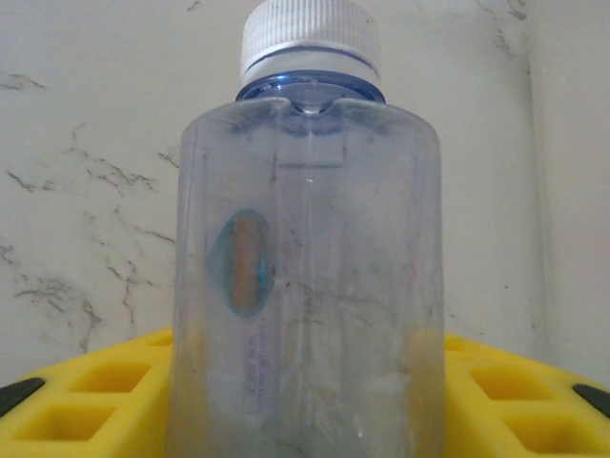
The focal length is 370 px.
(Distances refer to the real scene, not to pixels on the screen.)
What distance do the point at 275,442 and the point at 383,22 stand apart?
0.128 m

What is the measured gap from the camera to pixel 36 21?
0.115 m

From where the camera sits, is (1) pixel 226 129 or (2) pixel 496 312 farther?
(2) pixel 496 312

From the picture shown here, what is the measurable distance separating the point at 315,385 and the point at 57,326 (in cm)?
8.0

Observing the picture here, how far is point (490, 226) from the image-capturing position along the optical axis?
0.119 metres

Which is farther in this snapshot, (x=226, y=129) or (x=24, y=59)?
(x=24, y=59)

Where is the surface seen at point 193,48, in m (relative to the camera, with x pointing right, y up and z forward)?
(-0.035, 0.057, 0.118)

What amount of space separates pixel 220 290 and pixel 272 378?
0.018m

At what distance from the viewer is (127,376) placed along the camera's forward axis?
0.239ft

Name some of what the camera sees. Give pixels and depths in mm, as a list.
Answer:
- white ribbed cap (311, 31): 95 mm
- white marbled counter (86, 143): 110 mm

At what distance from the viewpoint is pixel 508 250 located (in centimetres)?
11.9

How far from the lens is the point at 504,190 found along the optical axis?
122 millimetres

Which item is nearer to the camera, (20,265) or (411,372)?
(411,372)

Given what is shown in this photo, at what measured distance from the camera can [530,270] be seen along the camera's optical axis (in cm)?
11.8

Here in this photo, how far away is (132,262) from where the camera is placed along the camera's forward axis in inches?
4.20

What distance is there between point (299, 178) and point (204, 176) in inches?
0.76

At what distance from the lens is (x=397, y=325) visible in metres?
0.069

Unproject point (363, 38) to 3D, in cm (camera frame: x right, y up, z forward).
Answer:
(1.6, 5.1, 10.1)
